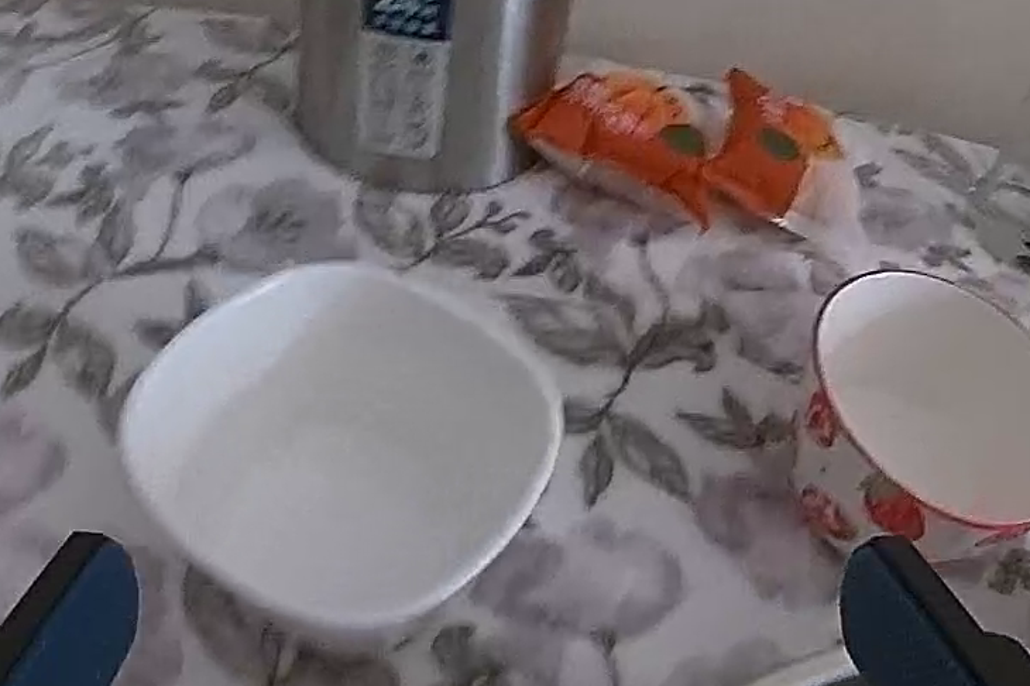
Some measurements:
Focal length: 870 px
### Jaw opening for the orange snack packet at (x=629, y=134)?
approximately 0.080 m

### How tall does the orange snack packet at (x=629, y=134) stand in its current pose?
approximately 0.044 m

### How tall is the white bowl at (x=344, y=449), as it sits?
approximately 0.056 m

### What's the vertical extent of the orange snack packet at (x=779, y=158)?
approximately 0.042 m

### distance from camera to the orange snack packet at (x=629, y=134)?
approximately 0.379 m

